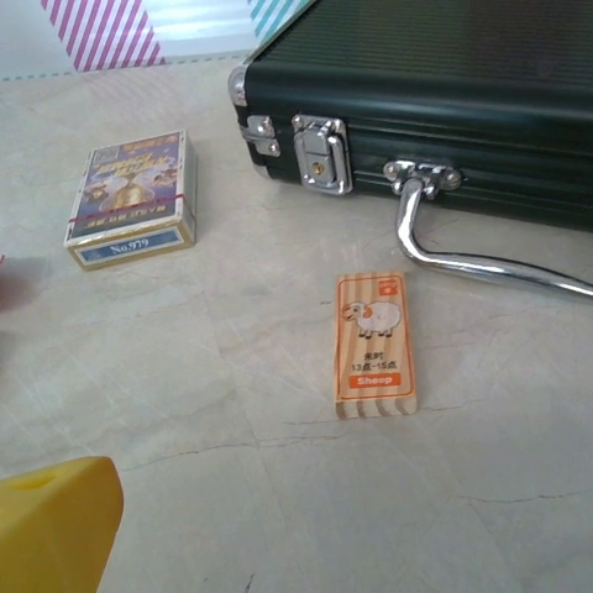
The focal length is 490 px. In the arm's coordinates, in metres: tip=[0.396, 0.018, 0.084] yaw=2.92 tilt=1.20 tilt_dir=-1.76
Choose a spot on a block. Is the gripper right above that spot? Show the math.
Block: at (374, 346)
Spot straight below the gripper: (383, 572)
Offset right in the picture ≈ 0.001 m
Offset up in the picture ≈ 0.072 m
Picture right, in the arm's axes = (cos(yaw), sin(yaw)) = (cos(2.92), sin(2.92)) = (-0.976, 0.220)
Picture up, in the arm's axes = (-sin(yaw), cos(yaw)) = (-0.220, -0.976)
Move = offset right * picture right + offset up * picture up = 0.001 * (-0.976, 0.220) + 0.072 * (-0.220, -0.976) = (-0.017, -0.070) m
New position = tip + move = (0.396, 0.018) + (-0.017, -0.070) = (0.379, -0.052) m
Length of the move = sqrt((-0.017)^2 + (-0.070)^2) = 0.072 m
Lined up (within 0.02 m)? 0.072 >= 0.02, so no
